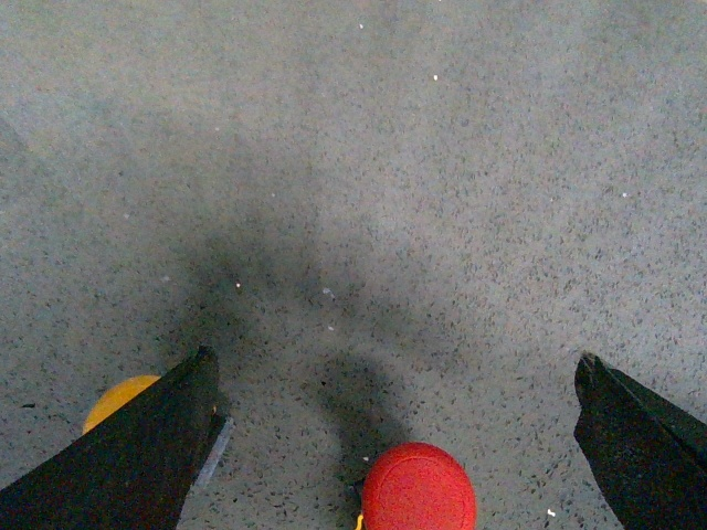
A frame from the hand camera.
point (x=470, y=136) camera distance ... 33.0 cm
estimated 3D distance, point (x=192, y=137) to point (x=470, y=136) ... 20.5 cm
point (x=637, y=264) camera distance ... 27.9 cm
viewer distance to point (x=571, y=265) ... 27.7 cm
